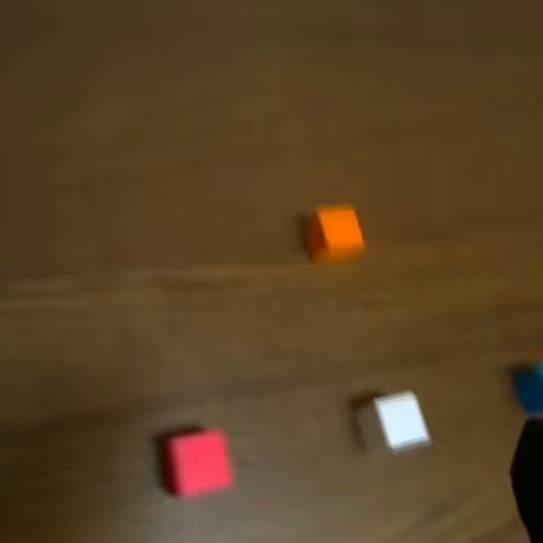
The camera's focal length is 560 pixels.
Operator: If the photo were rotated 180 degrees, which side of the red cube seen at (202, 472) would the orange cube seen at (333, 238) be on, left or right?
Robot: left
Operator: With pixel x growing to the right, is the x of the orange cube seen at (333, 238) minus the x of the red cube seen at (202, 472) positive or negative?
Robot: positive
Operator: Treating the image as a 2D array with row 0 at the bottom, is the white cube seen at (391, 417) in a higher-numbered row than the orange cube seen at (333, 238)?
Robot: no
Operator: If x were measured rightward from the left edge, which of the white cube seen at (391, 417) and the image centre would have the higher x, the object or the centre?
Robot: the object
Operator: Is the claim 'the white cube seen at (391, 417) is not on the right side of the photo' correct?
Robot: no
